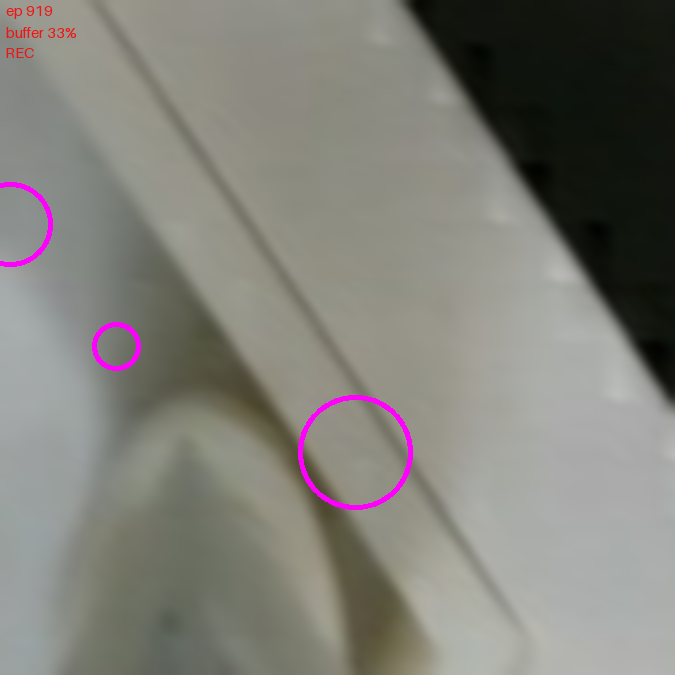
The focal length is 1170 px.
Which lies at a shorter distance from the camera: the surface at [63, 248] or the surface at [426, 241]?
Of the surface at [63, 248] and the surface at [426, 241], the camera is closer to the surface at [426, 241].
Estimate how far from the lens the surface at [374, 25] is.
Relative to the camera, the surface at [374, 25] sits at a depth of 12.6 cm.
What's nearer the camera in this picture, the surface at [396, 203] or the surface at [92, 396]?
Of the surface at [396, 203] and the surface at [92, 396], the lower depth value goes to the surface at [396, 203].
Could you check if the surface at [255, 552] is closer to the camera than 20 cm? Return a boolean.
true
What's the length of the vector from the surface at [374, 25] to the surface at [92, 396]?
The direct distance between the surface at [374, 25] and the surface at [92, 396] works out to 4.8 cm.
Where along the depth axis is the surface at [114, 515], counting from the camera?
Relative to the camera, the surface at [114, 515] sits at a depth of 12.7 cm.
